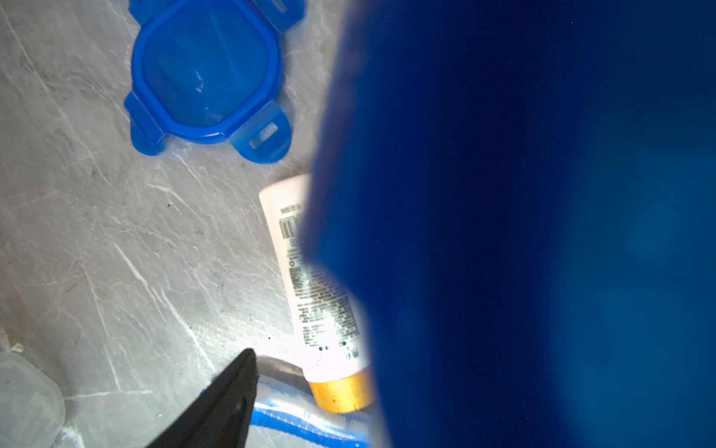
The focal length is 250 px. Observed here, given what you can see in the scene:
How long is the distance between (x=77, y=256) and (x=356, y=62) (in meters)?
0.208

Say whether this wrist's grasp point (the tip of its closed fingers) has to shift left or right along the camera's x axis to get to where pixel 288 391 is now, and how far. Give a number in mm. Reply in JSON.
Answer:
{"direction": "left", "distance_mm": 37}

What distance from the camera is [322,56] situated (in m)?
0.152

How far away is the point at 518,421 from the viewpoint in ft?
0.495

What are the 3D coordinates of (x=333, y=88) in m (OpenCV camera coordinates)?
(-0.010, -0.073, 0.152)

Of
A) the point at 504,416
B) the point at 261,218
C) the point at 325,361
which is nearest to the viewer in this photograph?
the point at 504,416

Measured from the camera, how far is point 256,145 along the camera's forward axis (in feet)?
0.480

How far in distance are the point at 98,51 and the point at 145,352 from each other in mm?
178

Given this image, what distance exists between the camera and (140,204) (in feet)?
0.514

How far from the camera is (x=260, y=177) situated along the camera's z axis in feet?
0.506

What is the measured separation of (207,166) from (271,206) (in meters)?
0.060

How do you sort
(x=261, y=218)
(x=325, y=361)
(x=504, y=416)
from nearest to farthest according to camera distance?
(x=504, y=416) → (x=325, y=361) → (x=261, y=218)

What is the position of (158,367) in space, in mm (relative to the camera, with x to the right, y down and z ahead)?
(-121, 88, 159)

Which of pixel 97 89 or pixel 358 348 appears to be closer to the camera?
pixel 358 348

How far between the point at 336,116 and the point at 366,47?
0.138 feet

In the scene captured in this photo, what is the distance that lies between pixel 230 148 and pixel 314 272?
9.0cm

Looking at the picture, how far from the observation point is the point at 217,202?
0.510ft

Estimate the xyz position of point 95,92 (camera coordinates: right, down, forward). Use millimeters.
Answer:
(-158, -73, 156)

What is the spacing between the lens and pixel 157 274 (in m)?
0.157

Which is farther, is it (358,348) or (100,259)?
(100,259)

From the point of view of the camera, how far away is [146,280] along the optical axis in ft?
0.518

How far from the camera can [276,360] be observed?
157mm

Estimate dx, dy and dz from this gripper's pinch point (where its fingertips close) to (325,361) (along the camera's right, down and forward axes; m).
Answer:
(-0.013, 0.020, 0.037)

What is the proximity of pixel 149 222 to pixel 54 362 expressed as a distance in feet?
0.348

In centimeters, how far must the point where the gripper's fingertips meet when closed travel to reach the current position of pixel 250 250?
9.2

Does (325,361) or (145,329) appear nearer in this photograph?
(325,361)

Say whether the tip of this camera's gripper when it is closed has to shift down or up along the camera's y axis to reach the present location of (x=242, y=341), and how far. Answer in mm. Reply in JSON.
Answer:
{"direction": "down", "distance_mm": 21}
